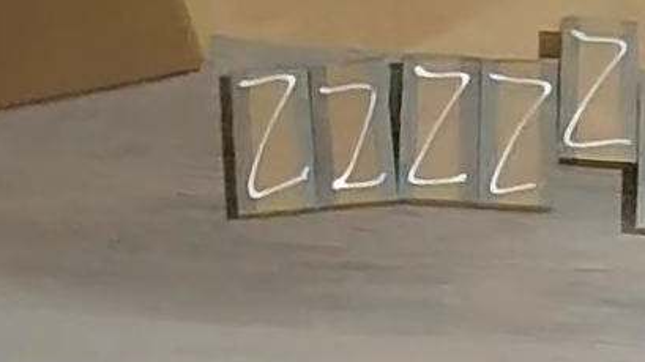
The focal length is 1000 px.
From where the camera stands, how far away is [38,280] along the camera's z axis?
0.52 meters

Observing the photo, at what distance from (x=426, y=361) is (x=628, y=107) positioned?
0.17 meters

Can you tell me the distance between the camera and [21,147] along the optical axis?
1.789 feet

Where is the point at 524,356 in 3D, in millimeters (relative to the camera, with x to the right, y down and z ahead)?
(95, 83, 468)

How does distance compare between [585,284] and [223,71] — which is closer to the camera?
[585,284]

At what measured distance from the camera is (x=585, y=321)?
18.59 inches

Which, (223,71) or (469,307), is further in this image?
(223,71)

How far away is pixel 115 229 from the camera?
524 millimetres

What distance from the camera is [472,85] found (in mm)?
523

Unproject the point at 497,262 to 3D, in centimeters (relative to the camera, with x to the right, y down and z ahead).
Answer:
(8.6, 4.0, 48.7)

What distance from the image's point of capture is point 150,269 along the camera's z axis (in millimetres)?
511

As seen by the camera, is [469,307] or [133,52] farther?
[133,52]

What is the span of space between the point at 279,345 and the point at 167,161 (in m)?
0.12

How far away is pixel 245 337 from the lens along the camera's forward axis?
49.0 centimetres

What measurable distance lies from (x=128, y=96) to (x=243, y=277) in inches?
4.91

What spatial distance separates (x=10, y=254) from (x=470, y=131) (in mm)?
245

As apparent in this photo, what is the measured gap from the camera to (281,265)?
0.50 metres

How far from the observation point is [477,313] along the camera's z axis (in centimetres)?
47.8

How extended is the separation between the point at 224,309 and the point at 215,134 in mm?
94

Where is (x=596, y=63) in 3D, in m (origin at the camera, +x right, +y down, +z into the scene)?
(0.144, -0.062, 0.523)

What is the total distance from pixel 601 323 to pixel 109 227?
25.2 centimetres
